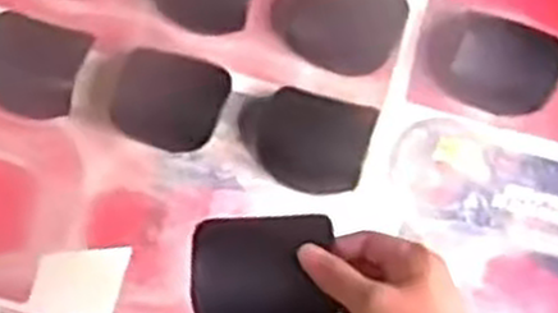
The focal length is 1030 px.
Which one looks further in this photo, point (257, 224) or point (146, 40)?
point (146, 40)

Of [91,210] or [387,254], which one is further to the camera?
[91,210]

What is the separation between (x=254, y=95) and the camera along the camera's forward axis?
88.3 cm

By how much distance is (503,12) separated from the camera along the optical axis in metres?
0.94

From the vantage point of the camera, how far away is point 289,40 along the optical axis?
0.93 m

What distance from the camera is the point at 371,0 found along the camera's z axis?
0.90m

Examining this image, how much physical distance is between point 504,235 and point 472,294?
5.9 centimetres

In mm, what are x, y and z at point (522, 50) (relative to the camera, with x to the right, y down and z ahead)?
(215, -93, 939)

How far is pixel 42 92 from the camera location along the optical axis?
2.890 ft

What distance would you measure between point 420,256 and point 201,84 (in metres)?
0.32

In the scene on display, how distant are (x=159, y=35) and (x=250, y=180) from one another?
15.0 centimetres

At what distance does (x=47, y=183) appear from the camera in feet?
2.89

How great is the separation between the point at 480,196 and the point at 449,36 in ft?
0.47

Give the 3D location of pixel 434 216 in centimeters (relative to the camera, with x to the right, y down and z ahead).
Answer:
(13.5, 5.3, 90.7)

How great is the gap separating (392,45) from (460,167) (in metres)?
0.12

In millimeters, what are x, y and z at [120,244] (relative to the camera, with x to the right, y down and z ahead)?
(-135, 75, 872)

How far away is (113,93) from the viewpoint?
0.89 meters

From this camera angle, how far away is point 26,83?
884 mm

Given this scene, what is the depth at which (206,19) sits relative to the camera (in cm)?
92.5

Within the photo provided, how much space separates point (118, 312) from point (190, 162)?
143mm
